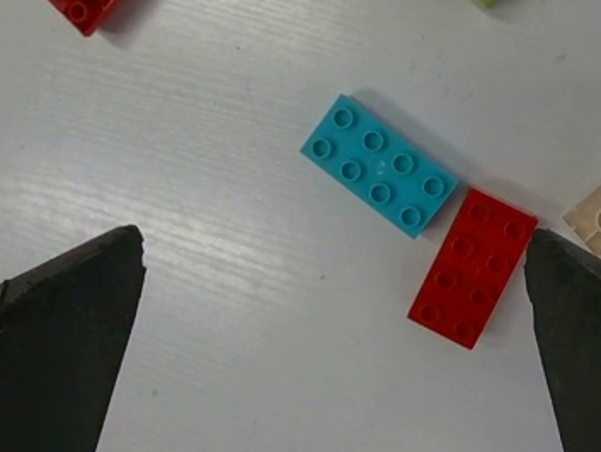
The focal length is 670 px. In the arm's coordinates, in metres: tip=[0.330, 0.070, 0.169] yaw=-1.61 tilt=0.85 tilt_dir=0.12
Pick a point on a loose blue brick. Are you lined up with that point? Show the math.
Loose blue brick: pixel (382, 166)
Where the gripper would land, going straight down: (404, 190)
Offset right in the picture ~ -0.009 m
Offset up in the picture ~ 0.011 m
Picture right, in the arm's axes = (cos(yaw), sin(yaw)) = (cos(-1.61), sin(-1.61)) = (-0.039, -0.999)
Picture up, in the arm's axes = (-sin(yaw), cos(yaw)) = (0.999, -0.039)
Move = offset right * picture right + offset up * picture up = -0.009 * (-0.039, -0.999) + 0.011 * (0.999, -0.039) = (0.011, 0.009) m
Target = tip + move = (0.330, 0.070) + (0.011, 0.009) = (0.341, 0.079) m
Distance to move = sqrt(0.011**2 + 0.009**2) = 0.014 m
Lined up (within 0.02 m)? 0.014 < 0.02, so yes
